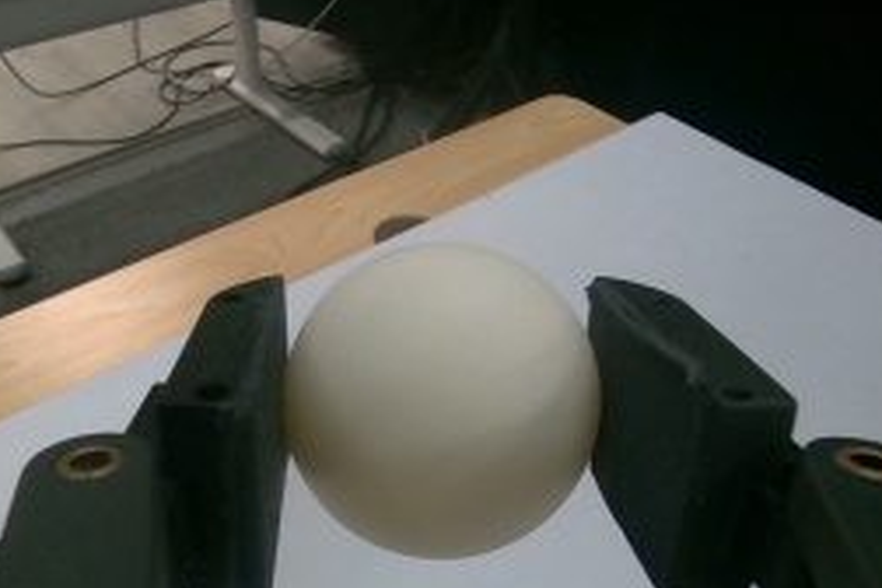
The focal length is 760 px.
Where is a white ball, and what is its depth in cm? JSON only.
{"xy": [442, 376], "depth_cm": 9.6}
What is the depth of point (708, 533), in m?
0.085
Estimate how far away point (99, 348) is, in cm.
44.3
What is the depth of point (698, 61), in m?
1.342
